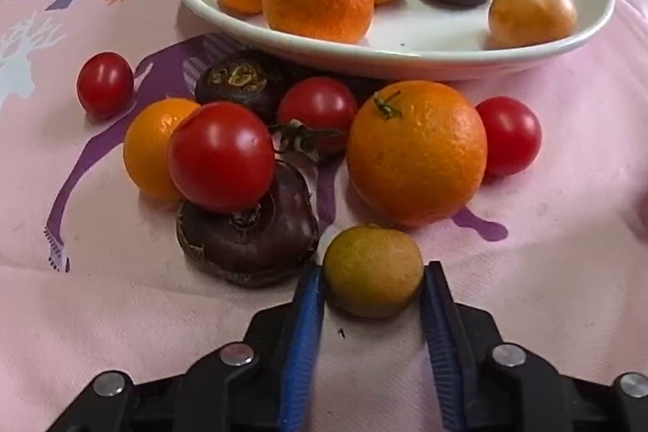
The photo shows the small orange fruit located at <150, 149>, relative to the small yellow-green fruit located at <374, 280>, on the left.
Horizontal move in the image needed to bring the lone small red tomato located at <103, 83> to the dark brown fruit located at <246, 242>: right.
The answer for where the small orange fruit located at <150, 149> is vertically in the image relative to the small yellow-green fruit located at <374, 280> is up.
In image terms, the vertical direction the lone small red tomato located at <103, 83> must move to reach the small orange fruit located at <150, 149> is down.
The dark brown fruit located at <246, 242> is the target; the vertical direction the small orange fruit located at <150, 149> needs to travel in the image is down.
